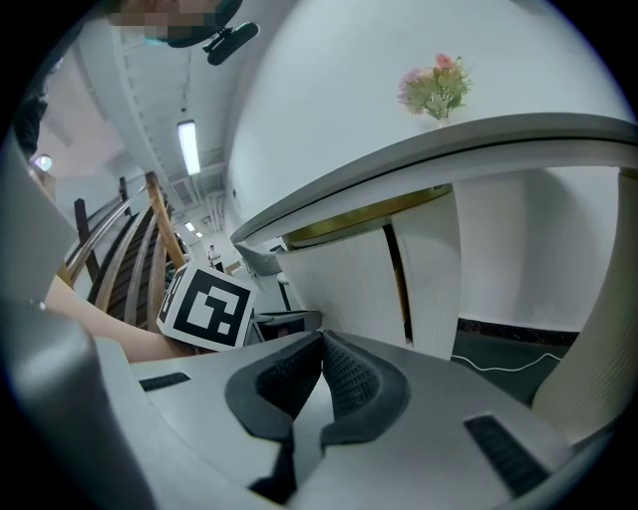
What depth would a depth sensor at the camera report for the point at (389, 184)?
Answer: 8.4 cm
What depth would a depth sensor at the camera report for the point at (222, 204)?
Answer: 375.4 cm
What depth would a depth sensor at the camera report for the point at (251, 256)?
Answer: 85.5 cm
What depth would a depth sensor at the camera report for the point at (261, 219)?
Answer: 12.9 cm
